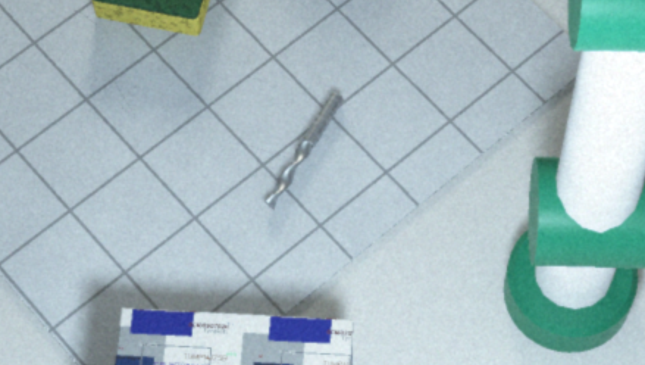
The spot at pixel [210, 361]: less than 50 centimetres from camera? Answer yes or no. No.
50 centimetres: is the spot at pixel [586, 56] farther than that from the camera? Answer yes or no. Yes.
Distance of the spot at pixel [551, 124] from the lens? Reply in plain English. It's about 110.1 centimetres away.
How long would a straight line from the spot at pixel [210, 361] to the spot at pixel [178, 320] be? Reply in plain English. It comes to 3.0 centimetres.
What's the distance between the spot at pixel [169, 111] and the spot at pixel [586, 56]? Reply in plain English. ~36.8 centimetres
